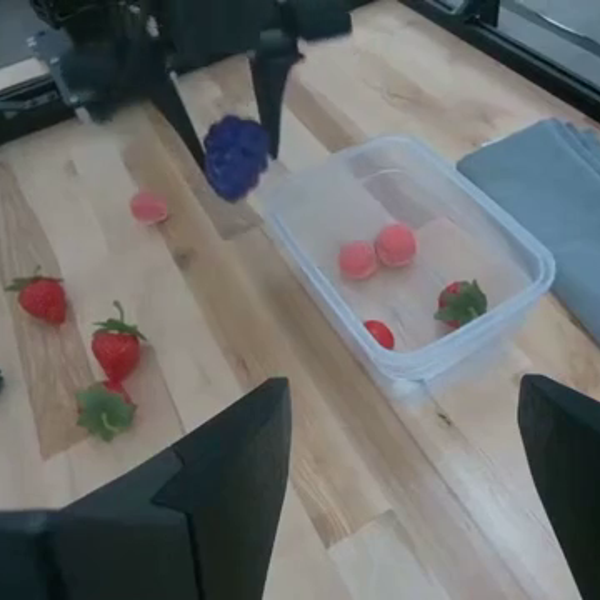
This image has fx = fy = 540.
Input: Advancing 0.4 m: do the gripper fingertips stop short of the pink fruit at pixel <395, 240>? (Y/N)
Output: N
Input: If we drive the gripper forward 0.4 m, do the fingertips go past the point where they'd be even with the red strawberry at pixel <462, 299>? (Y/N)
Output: Y
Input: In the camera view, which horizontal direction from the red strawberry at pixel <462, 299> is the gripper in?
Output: left
